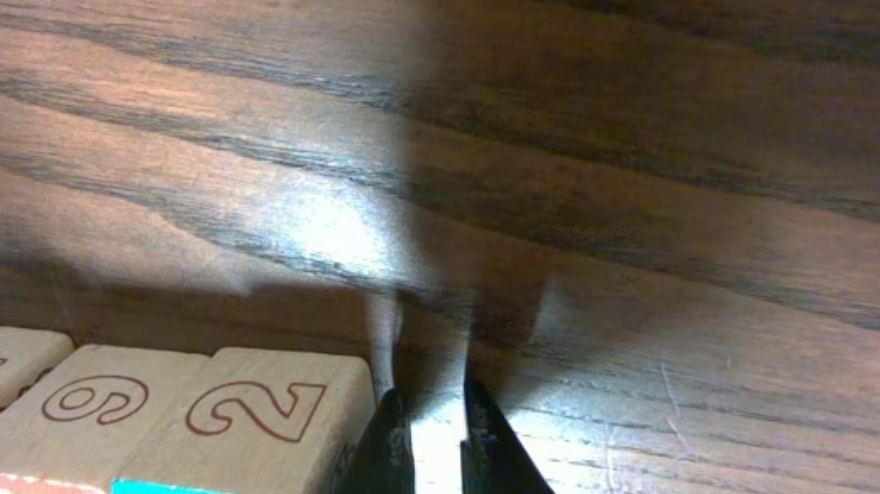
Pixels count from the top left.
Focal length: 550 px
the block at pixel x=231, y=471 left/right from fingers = 25 millimeters left
